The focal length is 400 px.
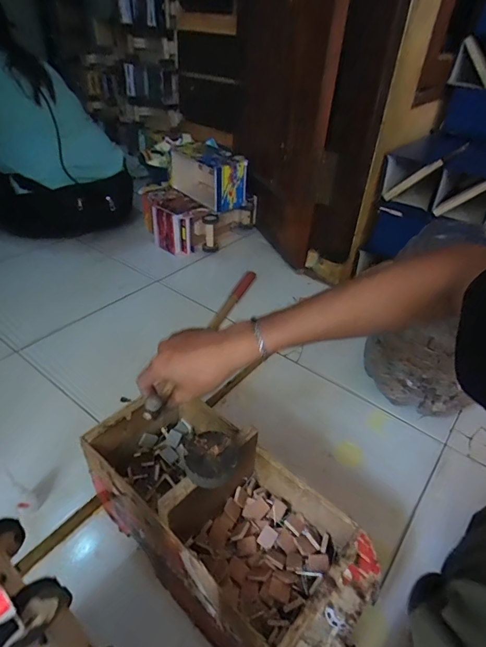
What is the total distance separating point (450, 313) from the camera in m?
0.417

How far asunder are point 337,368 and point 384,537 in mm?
346

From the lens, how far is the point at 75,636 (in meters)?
0.423

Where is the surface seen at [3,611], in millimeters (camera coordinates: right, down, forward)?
(-147, 177, 244)

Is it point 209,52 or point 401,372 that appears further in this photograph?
point 209,52

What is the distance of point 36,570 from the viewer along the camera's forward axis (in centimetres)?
55.6

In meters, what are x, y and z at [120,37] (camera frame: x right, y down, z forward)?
(-0.533, -1.248, 1.735)

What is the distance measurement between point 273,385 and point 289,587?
16.98 inches

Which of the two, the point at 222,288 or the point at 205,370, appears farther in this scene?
the point at 222,288

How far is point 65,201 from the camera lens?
3.663 ft

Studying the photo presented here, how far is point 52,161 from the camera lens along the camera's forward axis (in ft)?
3.522

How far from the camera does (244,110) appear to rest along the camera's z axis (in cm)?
129.7

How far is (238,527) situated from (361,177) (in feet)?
2.691

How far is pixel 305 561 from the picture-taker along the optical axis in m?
0.483

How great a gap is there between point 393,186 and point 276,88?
0.419 m

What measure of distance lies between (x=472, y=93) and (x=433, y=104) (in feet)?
0.597

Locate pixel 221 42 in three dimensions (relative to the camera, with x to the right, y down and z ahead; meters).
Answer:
(-0.068, -0.905, 1.282)

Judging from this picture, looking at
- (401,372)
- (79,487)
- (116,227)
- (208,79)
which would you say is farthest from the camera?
(208,79)

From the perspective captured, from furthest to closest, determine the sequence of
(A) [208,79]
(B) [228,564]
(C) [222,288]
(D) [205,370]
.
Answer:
(A) [208,79], (C) [222,288], (B) [228,564], (D) [205,370]

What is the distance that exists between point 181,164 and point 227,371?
1.006 m

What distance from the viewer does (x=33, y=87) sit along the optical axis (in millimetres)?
1067

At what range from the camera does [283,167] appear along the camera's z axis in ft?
3.607

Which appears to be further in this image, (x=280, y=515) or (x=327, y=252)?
(x=327, y=252)
